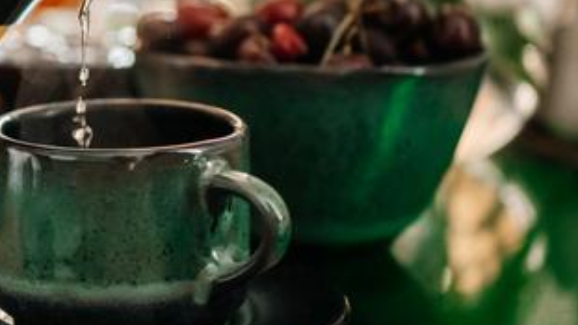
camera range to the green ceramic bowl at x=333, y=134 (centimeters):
81.2
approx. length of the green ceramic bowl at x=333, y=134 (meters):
0.136
